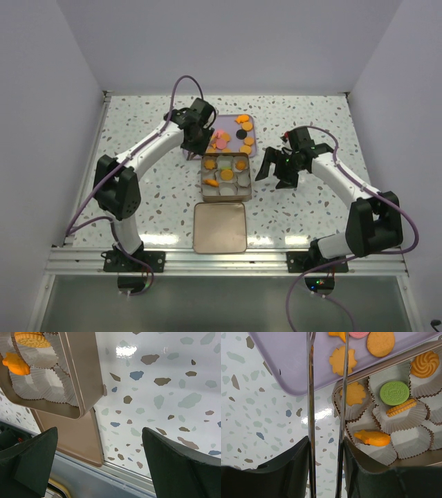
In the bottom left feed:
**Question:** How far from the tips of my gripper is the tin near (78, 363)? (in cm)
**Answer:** about 8.0 cm

